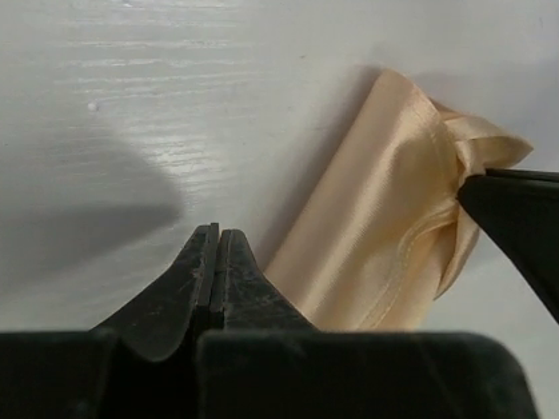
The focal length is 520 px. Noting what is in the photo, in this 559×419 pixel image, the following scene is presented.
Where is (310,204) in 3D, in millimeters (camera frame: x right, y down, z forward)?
(11, -2, 188)

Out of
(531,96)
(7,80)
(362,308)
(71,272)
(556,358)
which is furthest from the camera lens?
(556,358)

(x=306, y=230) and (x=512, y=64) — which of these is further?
(x=512, y=64)

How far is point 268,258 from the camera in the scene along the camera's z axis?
18.9 centimetres

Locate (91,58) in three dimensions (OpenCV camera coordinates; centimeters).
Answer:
(-4.8, -3.8, 12.7)

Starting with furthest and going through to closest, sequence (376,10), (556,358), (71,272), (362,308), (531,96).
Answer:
1. (556,358)
2. (531,96)
3. (362,308)
4. (376,10)
5. (71,272)

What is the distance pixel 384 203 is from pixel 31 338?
6.71 inches

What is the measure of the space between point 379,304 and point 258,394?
7.79 inches

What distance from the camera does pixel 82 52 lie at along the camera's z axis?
0.126 meters

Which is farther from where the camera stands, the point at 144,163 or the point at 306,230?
the point at 306,230

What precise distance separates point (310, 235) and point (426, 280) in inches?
2.86

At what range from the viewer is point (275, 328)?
0.078m

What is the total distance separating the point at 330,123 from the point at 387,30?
3.8 cm

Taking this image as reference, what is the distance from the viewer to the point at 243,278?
0.103m

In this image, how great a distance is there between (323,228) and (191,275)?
91 mm

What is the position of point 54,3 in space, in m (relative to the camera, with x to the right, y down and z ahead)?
(-0.054, -0.049, 0.118)

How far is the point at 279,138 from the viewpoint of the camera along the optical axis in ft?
0.562

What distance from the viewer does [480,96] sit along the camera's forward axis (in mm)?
224

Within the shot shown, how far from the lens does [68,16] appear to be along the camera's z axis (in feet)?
0.395

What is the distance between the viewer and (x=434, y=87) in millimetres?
205

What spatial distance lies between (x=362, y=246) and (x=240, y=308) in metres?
0.117

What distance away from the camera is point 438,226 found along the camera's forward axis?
218 mm

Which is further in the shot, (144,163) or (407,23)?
(407,23)
